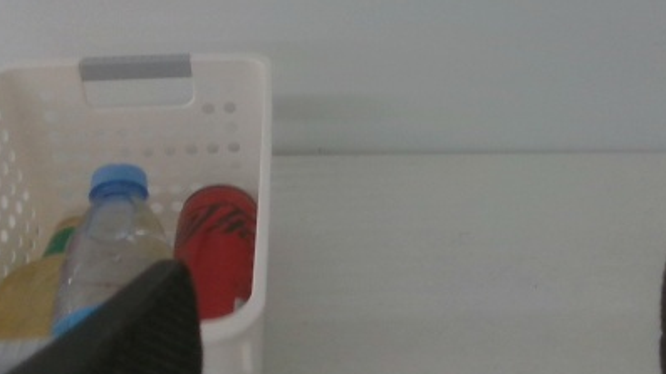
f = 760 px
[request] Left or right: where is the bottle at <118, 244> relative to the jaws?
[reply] Left for the bottle at <118, 244>.
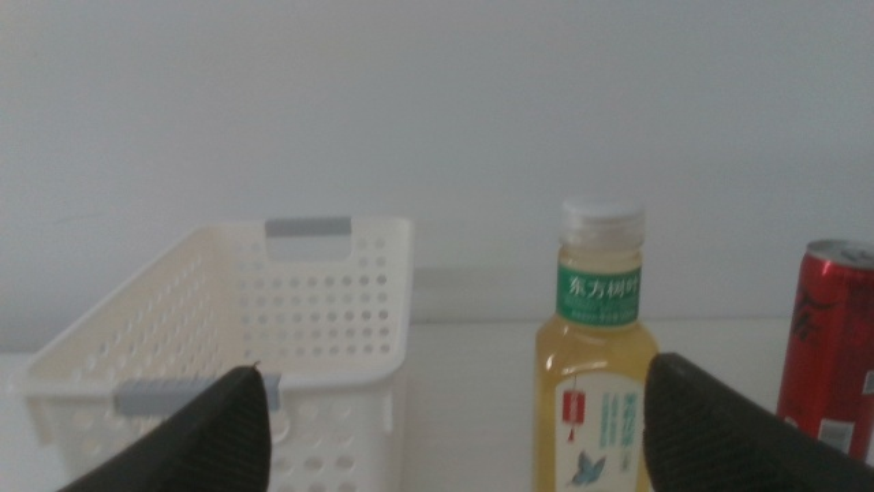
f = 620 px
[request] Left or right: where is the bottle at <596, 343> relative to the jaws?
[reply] Right for the bottle at <596, 343>.
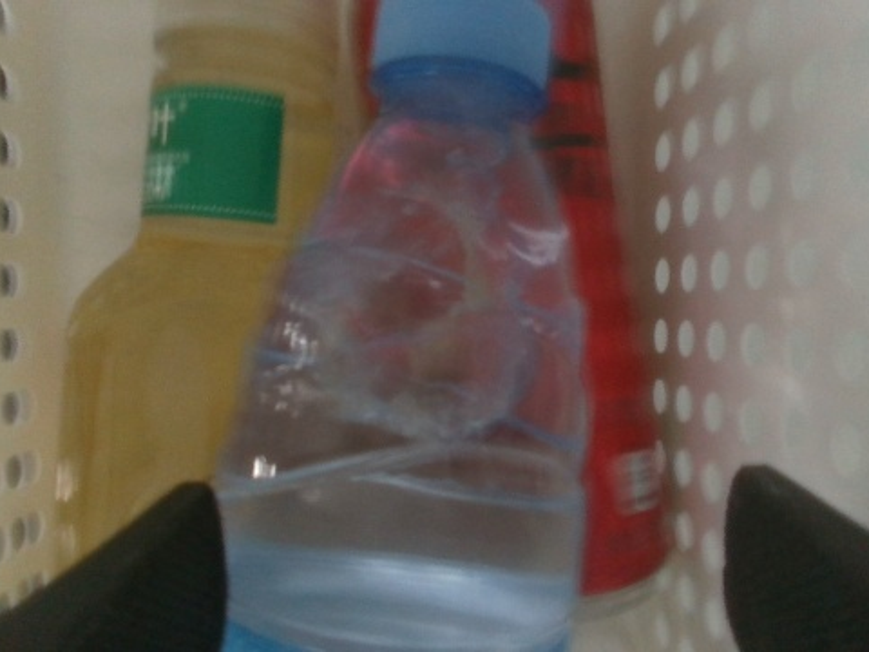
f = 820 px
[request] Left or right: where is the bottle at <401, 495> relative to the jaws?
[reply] Left for the bottle at <401, 495>.
